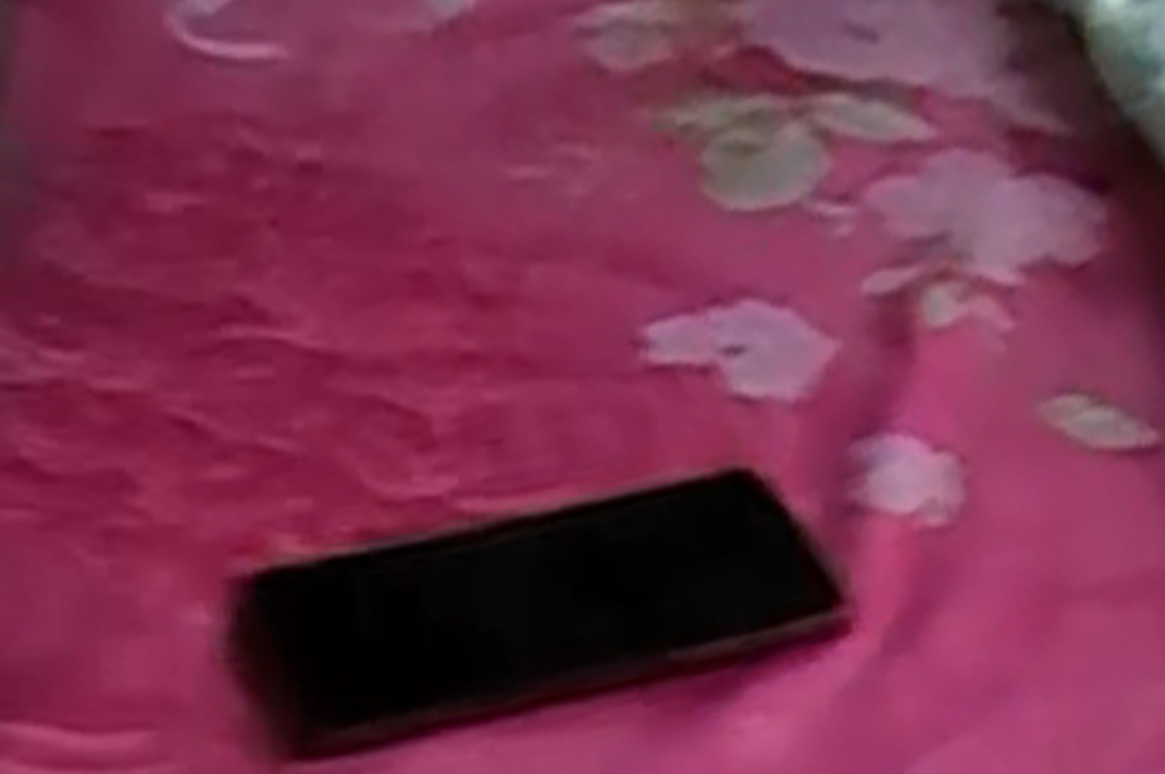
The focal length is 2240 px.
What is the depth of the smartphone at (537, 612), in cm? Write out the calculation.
Opposite edges: (238, 675), (817, 542)
Actual span parallel to the image plane ≈ 17.1 cm
Apparent span = √((817 − 238)² + (675 − 542)²) = 594 px
Depth = focal length × actual span ÷ apparent span = 2240 × 17.1 ÷ 594 = 64.5 cm
